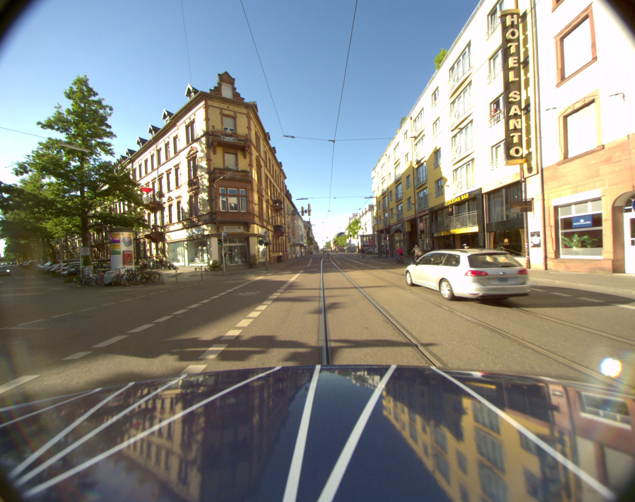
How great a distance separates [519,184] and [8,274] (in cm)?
6085

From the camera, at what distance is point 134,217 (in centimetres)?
2086

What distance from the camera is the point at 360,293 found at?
28.3 feet

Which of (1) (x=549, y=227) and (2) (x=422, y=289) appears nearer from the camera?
(2) (x=422, y=289)

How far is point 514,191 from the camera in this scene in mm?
13195

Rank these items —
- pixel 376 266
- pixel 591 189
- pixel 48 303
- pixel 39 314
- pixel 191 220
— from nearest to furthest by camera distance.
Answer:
pixel 39 314 < pixel 591 189 < pixel 48 303 < pixel 376 266 < pixel 191 220

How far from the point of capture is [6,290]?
1587 cm

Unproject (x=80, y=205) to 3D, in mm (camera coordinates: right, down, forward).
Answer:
(-21521, -4373, 20118)

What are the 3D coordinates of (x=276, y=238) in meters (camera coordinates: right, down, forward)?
(-6.16, -2.26, 32.85)

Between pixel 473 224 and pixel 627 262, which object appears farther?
pixel 473 224

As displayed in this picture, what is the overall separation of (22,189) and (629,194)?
116ft

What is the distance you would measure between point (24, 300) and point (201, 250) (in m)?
13.7

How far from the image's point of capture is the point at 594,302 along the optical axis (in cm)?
606

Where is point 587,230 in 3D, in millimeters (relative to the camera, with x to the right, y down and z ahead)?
(11585, -975, 9626)

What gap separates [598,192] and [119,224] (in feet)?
102

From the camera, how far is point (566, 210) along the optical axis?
10.6 m

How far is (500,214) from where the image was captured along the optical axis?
14170mm

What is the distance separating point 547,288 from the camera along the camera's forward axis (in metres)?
4.21

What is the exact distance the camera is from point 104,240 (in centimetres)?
4454

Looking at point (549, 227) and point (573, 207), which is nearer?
point (573, 207)

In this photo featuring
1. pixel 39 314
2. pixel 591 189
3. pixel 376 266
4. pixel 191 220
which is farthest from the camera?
pixel 191 220

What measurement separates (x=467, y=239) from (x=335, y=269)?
1923 centimetres

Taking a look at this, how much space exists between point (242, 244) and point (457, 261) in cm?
2080
